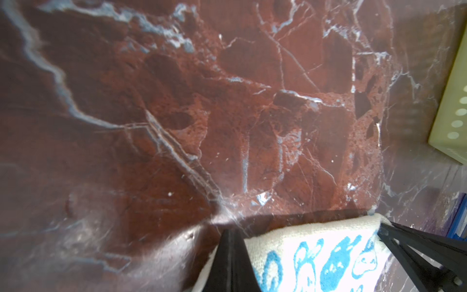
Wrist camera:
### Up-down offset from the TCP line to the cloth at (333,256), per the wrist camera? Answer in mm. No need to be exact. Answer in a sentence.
The vertical component of the cloth's offset from the gripper axis, in the wrist image, is 78 mm down.

